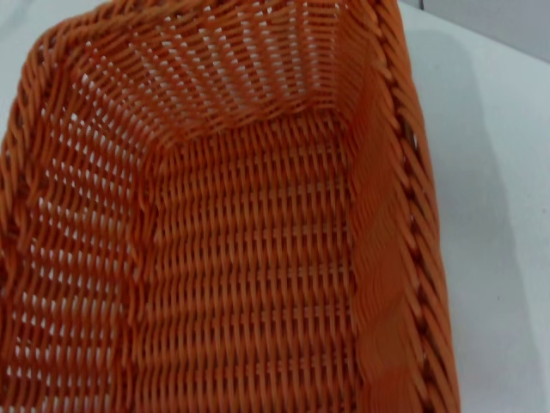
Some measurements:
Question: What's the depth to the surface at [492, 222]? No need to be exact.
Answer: roughly 25 centimeters

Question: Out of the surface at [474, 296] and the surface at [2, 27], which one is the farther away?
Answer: the surface at [2, 27]

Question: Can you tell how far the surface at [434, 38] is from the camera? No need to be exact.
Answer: roughly 30 centimeters

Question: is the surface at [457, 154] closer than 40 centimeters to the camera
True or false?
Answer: true

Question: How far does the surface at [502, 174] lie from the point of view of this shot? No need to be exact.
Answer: roughly 26 centimeters

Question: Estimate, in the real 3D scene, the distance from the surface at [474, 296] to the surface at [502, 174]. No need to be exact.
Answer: roughly 6 centimeters

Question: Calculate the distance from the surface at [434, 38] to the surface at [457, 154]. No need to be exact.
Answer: roughly 8 centimeters

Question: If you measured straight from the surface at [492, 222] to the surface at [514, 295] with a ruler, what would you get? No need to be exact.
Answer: roughly 4 centimeters

